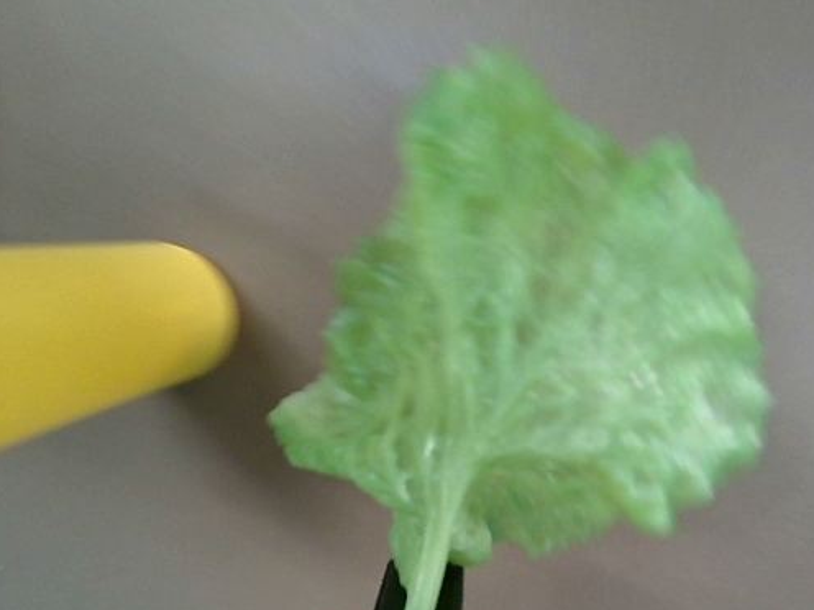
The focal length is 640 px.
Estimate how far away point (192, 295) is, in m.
0.199
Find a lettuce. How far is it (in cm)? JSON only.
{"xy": [548, 384], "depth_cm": 14.6}
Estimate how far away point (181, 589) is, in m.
0.249
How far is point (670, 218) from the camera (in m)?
0.179
